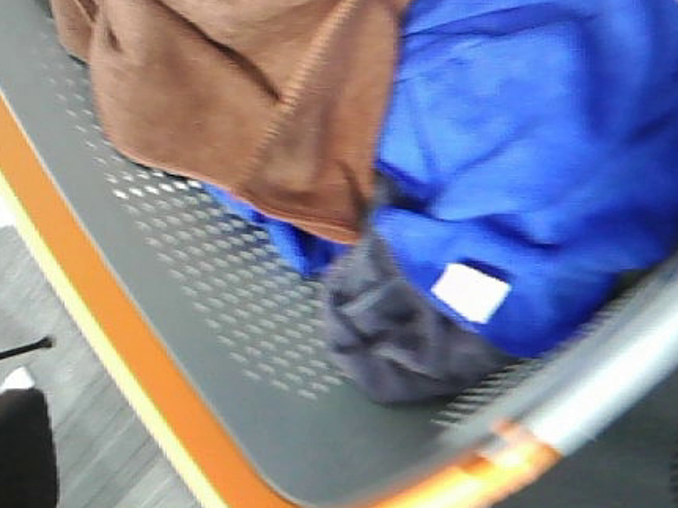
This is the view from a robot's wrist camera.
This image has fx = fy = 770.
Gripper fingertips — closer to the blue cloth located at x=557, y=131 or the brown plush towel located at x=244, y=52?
the blue cloth
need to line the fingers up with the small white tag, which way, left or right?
right
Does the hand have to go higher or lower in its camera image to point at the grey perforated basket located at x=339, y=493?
down
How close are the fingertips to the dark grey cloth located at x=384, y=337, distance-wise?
26.6 centimeters
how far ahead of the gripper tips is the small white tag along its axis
22.5 centimeters
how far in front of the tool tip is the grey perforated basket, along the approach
15.5 centimeters
